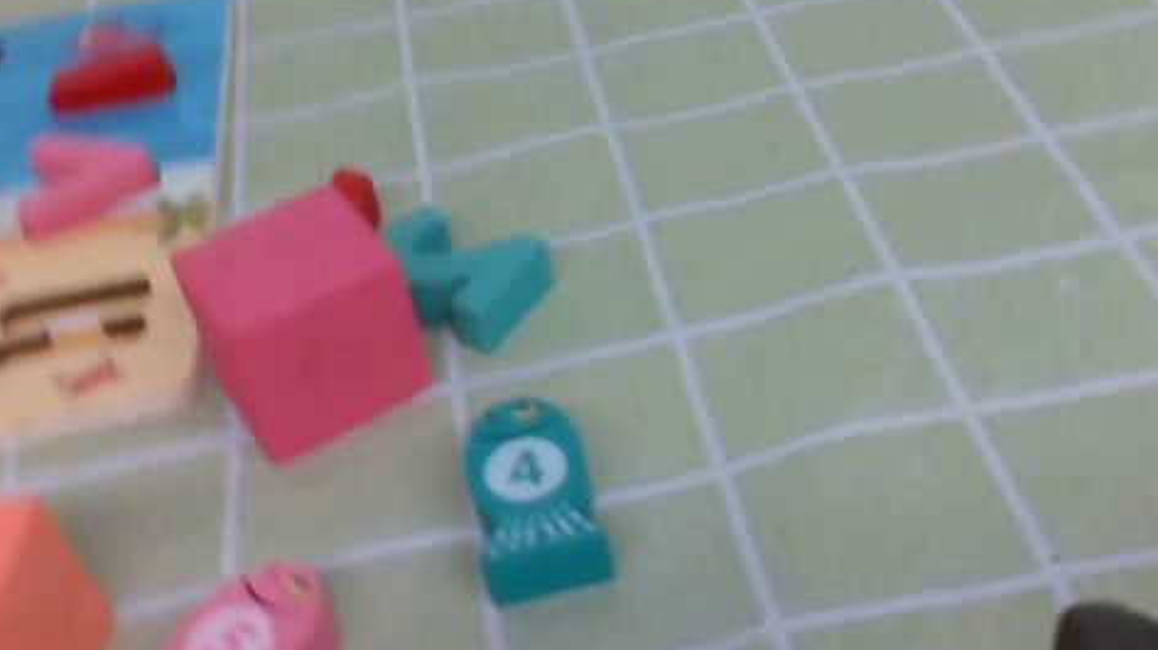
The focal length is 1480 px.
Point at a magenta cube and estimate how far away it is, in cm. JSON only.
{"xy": [305, 322], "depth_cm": 28.9}
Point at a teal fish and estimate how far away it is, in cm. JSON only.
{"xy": [533, 504], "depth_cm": 27.1}
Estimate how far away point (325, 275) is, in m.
0.292
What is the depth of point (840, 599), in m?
0.262
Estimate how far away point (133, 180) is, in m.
0.379
